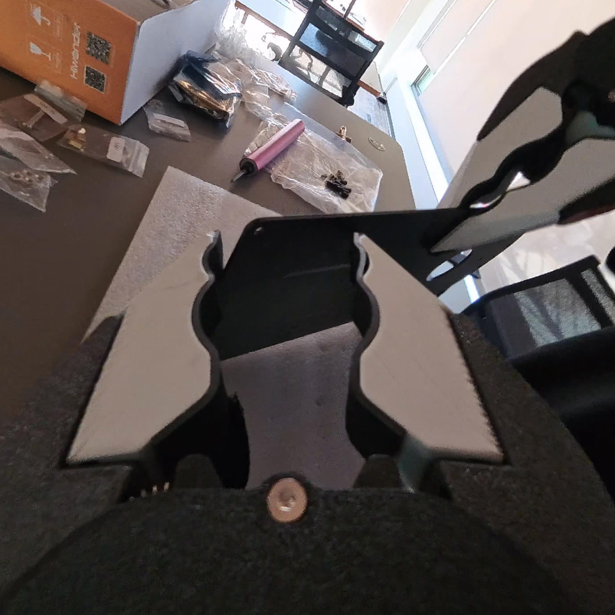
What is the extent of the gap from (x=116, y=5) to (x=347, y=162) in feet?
1.049

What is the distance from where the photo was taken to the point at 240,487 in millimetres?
195

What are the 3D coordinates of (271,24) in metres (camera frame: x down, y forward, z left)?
(-1.621, 1.862, 0.207)

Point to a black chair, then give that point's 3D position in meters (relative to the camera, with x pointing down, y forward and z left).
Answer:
(331, 54), at (-1.470, 1.920, -0.139)

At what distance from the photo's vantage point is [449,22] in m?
4.032

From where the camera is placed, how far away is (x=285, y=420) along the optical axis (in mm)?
229

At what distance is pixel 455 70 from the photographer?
351.8 centimetres

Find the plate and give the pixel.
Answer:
(295, 280)

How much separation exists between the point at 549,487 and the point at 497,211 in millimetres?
167

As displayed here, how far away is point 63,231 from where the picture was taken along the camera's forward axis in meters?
0.217

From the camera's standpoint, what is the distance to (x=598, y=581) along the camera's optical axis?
0.175 ft

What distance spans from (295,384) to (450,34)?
17.005 ft

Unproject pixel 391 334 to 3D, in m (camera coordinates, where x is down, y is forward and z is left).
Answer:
(0.006, 0.088, -0.020)

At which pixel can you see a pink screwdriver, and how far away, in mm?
(274,146), 377 mm

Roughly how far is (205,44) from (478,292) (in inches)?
80.90

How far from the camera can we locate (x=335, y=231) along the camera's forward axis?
0.145 metres

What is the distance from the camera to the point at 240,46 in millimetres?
471
